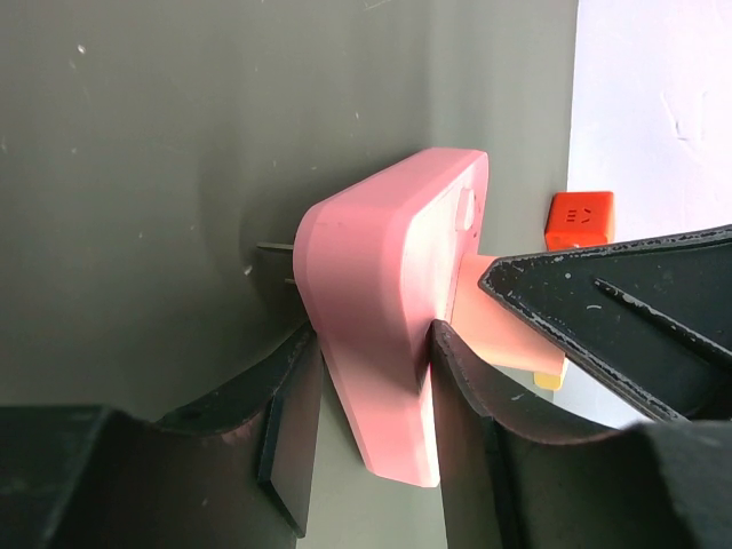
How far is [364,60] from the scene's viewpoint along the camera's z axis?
176 millimetres

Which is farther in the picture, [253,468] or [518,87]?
[518,87]

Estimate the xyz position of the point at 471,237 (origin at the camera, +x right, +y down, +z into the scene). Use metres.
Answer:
(0.042, -0.016, 0.188)

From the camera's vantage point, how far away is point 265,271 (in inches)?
5.53

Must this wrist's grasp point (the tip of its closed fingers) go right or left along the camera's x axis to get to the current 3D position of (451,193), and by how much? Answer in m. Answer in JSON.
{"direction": "right", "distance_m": 0.025}

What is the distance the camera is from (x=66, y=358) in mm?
94

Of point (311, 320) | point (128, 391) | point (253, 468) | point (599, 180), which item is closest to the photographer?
point (253, 468)

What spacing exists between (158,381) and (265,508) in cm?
5.1

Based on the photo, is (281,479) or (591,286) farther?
(591,286)

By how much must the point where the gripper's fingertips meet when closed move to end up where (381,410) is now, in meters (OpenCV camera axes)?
(0.002, 0.026, 0.001)

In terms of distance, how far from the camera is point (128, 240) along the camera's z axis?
0.103 metres

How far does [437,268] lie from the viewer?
0.453 feet

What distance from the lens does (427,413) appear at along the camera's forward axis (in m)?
0.154

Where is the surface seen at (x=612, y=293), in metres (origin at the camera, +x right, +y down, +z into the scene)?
(0.076, 0.006, 0.140)

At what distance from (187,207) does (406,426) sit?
0.099m

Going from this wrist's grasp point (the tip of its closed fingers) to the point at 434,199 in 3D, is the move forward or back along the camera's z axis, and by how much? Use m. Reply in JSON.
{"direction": "back", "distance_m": 0.021}

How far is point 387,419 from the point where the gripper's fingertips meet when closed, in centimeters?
3.1

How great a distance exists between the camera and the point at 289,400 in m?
0.094

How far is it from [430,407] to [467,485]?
0.250ft

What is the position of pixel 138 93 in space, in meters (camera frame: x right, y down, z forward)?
(-0.054, -0.042, 0.102)

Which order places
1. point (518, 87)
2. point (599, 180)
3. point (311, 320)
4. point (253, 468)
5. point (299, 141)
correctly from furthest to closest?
1. point (599, 180)
2. point (518, 87)
3. point (299, 141)
4. point (311, 320)
5. point (253, 468)

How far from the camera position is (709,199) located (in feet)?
1.692

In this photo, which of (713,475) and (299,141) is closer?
(713,475)

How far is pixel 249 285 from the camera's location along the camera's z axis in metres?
0.135

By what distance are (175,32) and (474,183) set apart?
4.65 inches

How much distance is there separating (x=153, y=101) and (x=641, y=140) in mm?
602

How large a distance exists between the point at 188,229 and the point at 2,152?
0.041 m
